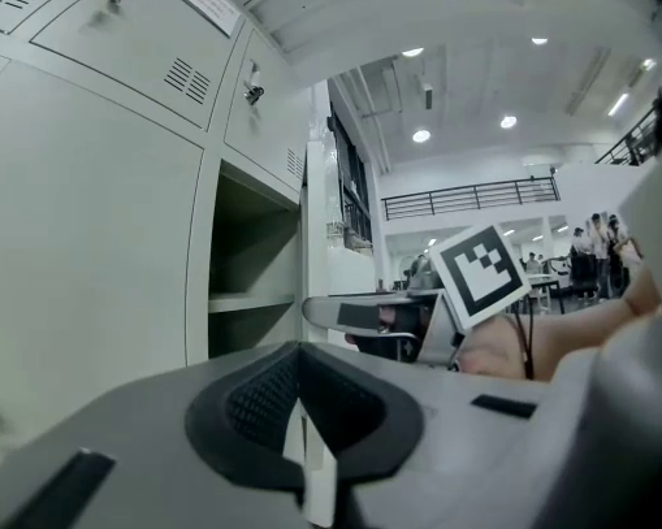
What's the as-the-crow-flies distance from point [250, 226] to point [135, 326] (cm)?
About 48.8 cm.

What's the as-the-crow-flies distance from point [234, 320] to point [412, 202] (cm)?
About 637.0 cm.

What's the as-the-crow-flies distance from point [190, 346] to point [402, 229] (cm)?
About 632.0 cm.

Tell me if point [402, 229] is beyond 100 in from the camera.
yes

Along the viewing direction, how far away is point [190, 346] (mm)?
The depth is 185 mm.

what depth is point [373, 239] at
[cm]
Looks like 534.3 cm.

